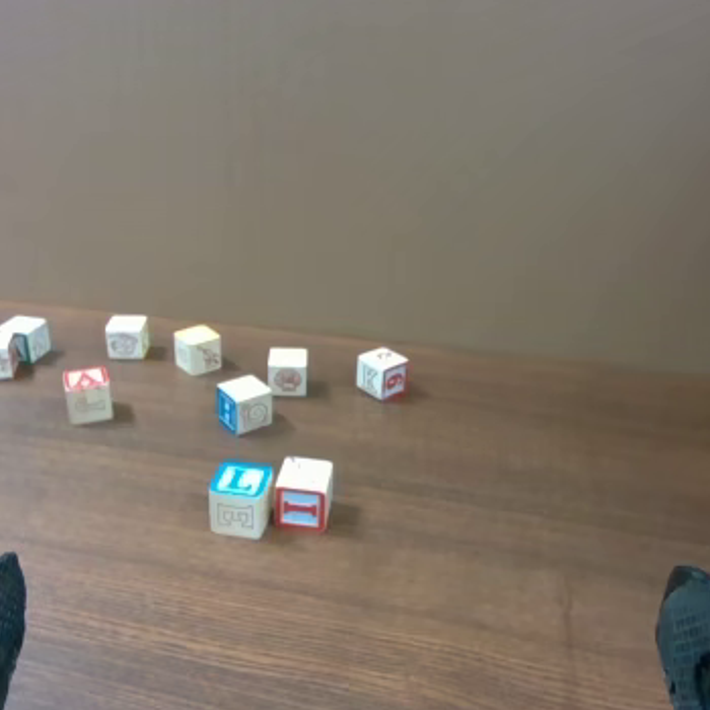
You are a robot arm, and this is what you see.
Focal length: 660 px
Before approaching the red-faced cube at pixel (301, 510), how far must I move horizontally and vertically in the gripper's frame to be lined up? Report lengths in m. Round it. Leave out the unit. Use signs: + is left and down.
[0.03, 0.17]

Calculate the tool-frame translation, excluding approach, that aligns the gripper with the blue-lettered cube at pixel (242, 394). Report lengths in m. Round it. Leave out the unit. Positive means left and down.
[0.07, 0.15]

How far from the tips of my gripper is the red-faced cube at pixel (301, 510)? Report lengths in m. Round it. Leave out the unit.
0.29

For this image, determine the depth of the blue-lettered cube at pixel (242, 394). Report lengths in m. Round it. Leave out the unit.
0.47

